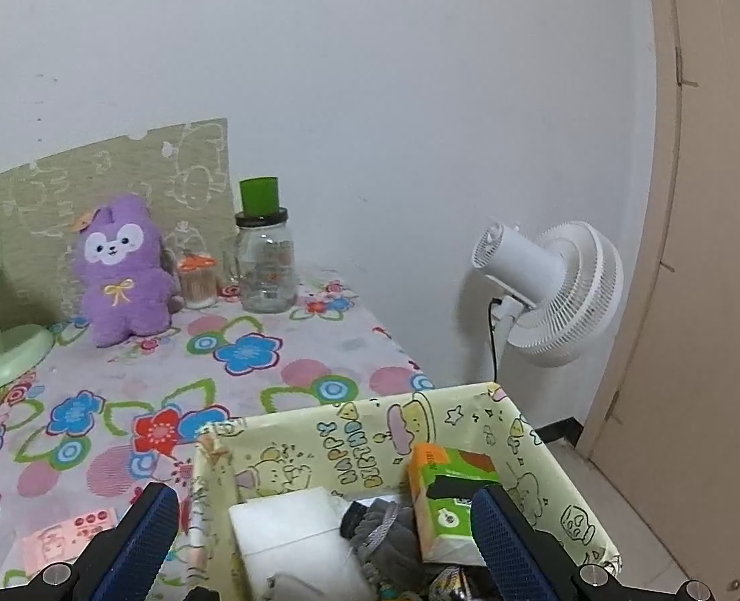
If I'm looking through this camera, how far away is the spot at x=44, y=519?
(A) 0.061 m
(B) 0.118 m
(C) 0.227 m
(D) 0.032 m
(C)
So which is further, the spot at x=387, y=575 or the spot at x=444, y=162?
(A) the spot at x=444, y=162
(B) the spot at x=387, y=575
(A)
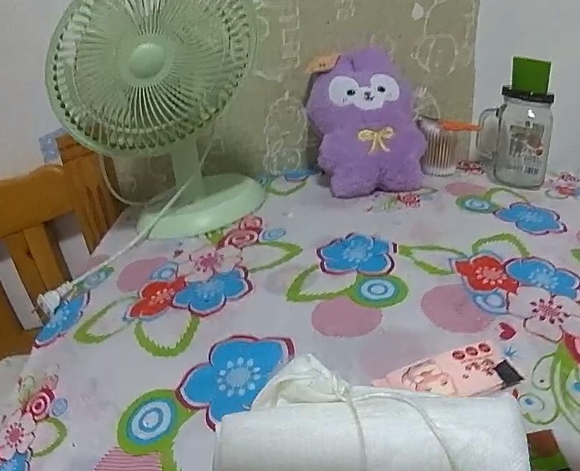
If I'm looking through this camera, how far away is the spot at x=282, y=198?
(A) 0.128 m
(B) 0.061 m
(C) 0.270 m
(D) 0.571 m
(D)
So which is further, the spot at x=559, y=246 or the spot at x=124, y=401?
(A) the spot at x=559, y=246
(B) the spot at x=124, y=401
(A)
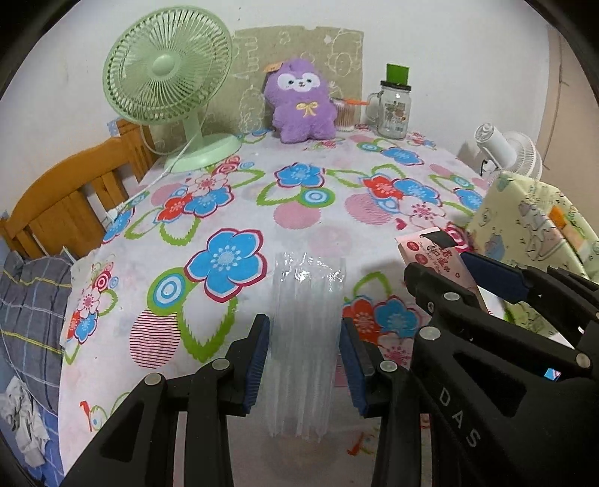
If I'm looking through this camera, how far away is the spot at x=417, y=85?
(A) 0.268 m
(B) 0.799 m
(C) 0.462 m
(D) 1.380 m
(C)
So which is further, the spot at x=176, y=133 or the spot at x=403, y=243?
(A) the spot at x=176, y=133
(B) the spot at x=403, y=243
(A)
